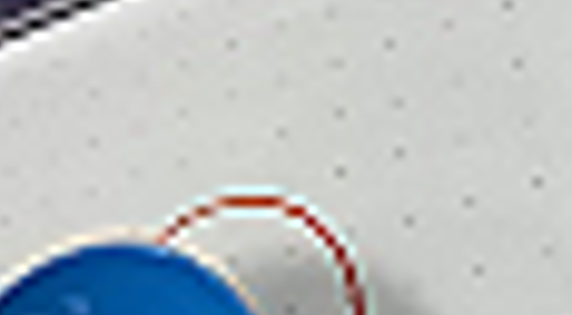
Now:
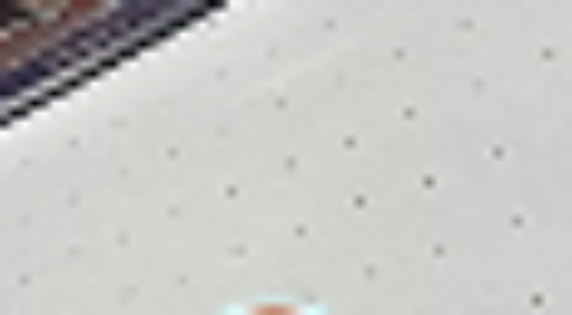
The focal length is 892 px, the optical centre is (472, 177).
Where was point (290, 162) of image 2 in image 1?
[284, 77]
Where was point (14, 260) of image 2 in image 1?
[41, 142]
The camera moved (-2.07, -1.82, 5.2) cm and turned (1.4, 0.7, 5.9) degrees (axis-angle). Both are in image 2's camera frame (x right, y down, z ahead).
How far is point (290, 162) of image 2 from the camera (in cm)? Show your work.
Match in image 1: (284, 77)
Lens distortion: small
With the camera's turn undone = (284, 77) rotated by (-1.4, -0.7, -5.9) degrees = (265, 119)
Disparity in y = 119 - 162 = -43 px
Pixels from centre = 119 - 177 = -58 px
Depth = (focal length * move down - pixels from centre * move ahead) / disparity = (892 * (-1.82) - (-58) * 5.2) / (-43) = (-1623.44 - (-301.6)) / (-43) = -1321.84 / (-43) = 30.7 cm
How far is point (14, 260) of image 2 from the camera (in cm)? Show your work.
Match in image 1: (41, 142)
Lens distortion: small
With the camera's turn undone = (41, 142) rotated by (-1.4, -0.7, -5.9) degrees = (27, 209)
Disparity in y = 209 - 260 = -51 px
Pixels from centre = 209 - 177 = 32 px
Depth = (focal length * move down - pixels from centre * move ahead) / disparity = (892 * (-1.82) - 32 * 5.2) / (-51) = (-1623.44 - 166.4) / (-51) = -1789.84 / (-51) = 35.1 cm
